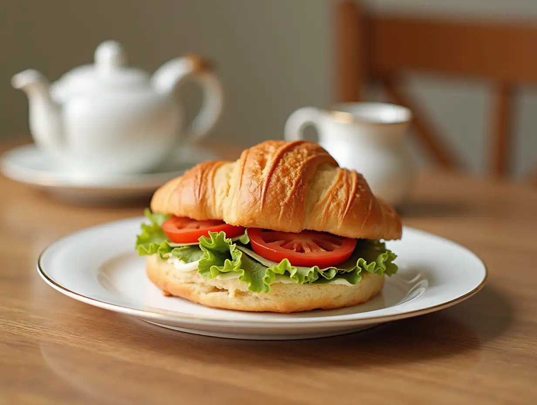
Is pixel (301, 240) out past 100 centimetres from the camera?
No
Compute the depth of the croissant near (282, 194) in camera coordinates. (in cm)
64.7
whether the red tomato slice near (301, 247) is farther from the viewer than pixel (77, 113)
No
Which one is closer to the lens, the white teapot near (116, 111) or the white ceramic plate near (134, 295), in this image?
white ceramic plate
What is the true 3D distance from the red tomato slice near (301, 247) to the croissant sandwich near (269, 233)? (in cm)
2.3
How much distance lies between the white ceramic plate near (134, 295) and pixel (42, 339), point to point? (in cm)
7.4
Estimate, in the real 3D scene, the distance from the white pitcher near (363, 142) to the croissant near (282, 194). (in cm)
27.5
